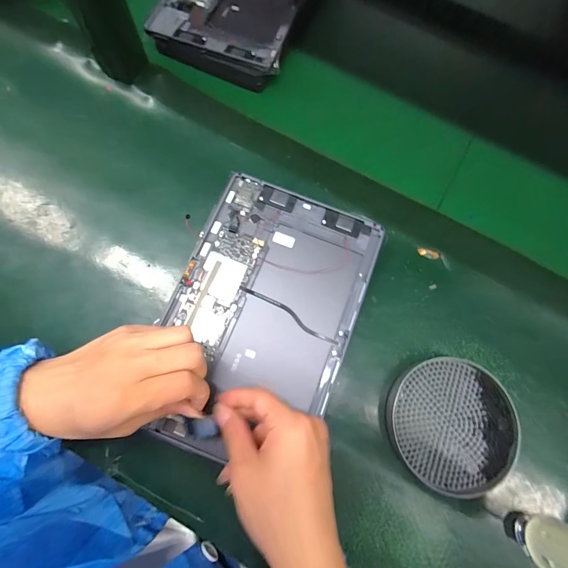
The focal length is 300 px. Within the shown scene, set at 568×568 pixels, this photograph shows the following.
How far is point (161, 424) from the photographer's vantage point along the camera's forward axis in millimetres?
259

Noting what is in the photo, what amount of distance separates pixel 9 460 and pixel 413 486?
313 mm

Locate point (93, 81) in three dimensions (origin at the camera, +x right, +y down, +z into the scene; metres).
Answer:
(-0.232, -0.247, 0.372)

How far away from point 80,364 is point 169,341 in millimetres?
60

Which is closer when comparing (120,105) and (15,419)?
(15,419)

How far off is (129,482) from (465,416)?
12.36 inches

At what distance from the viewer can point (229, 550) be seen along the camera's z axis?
260 mm

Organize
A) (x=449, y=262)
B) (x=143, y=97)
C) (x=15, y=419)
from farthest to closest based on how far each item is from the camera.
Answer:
(x=143, y=97) > (x=449, y=262) > (x=15, y=419)

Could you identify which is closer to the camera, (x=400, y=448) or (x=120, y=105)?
(x=400, y=448)

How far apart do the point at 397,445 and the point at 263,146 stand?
34.5 centimetres

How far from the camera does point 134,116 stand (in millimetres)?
361

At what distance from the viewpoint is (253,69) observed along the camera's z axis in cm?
37.5

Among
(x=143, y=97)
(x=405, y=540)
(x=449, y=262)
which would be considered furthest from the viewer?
(x=143, y=97)

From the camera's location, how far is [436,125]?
385 mm

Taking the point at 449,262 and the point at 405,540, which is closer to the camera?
the point at 405,540

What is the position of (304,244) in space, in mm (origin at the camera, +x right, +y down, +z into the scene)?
(21, -40, 309)

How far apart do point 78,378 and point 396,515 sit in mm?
284

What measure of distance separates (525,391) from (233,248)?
0.323 m

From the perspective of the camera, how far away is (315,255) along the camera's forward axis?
0.306 metres

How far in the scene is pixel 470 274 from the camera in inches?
13.03

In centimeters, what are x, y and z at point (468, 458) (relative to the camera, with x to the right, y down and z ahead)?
(16.8, 15.8, 27.7)

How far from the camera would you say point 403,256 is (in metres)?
0.331

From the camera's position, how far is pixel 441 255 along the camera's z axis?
33.3 centimetres
